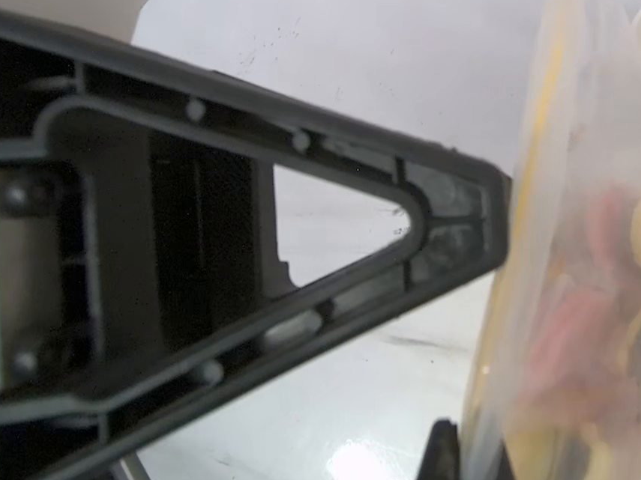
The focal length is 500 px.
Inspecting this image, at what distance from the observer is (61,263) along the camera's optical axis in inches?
3.48

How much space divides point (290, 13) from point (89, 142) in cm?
35.5

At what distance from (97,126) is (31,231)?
1.7 cm

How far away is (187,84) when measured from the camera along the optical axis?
0.078 m

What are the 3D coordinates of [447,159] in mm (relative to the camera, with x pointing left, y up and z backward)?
(-19, 11, -74)

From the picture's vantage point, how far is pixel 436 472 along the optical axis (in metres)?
0.082

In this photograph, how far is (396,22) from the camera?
0.348 metres

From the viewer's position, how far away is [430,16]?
33.2cm

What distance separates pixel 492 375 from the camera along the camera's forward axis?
0.077 metres

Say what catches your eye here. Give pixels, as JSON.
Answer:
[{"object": "clear ziploc bag", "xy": [595, 145]}]

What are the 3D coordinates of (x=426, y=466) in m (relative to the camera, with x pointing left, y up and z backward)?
(-0.018, -0.034, -0.085)

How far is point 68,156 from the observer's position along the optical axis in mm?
85

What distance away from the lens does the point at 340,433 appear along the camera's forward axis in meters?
0.298
